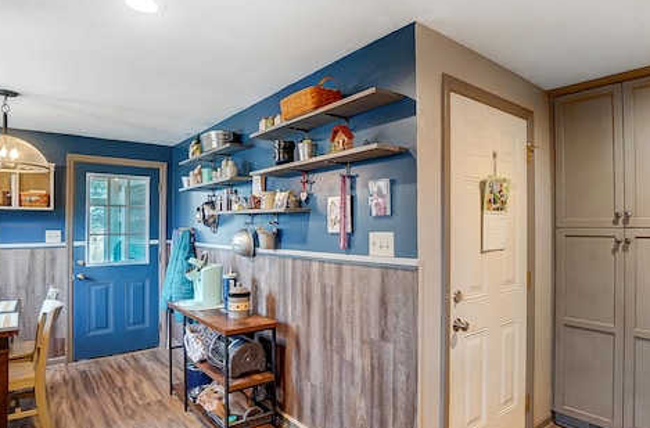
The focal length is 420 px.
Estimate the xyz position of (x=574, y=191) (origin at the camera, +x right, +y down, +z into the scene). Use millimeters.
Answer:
(1692, -150, 2694)

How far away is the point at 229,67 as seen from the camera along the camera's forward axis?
263cm

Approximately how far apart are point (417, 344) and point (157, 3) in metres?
1.89

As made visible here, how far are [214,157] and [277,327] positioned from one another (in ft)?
5.83

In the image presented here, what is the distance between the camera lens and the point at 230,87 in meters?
3.01

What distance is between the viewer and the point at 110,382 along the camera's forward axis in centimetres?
388

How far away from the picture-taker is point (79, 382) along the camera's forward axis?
3919 millimetres

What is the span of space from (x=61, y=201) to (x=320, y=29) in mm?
3732

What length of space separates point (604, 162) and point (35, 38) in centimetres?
330

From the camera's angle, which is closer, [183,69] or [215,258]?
[183,69]

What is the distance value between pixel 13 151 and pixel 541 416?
3.89 metres

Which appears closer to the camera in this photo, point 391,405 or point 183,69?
point 391,405

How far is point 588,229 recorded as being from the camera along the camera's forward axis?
2.61 m

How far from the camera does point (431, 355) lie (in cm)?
196

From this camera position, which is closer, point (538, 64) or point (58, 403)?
point (538, 64)

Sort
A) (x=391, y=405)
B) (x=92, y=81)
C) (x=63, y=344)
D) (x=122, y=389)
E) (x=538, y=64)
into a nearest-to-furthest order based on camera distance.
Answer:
(x=391, y=405)
(x=538, y=64)
(x=92, y=81)
(x=122, y=389)
(x=63, y=344)

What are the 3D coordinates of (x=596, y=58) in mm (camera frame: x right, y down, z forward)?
(1538, -877, 2265)

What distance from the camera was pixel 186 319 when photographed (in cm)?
360

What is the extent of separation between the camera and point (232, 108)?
11.6ft

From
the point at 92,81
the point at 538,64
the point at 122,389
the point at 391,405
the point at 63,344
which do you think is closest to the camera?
the point at 391,405

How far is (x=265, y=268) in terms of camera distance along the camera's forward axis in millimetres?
3105

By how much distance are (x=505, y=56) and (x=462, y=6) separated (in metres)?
0.63

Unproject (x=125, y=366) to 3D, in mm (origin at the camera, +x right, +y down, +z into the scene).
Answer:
(-1965, 1526, 4346)
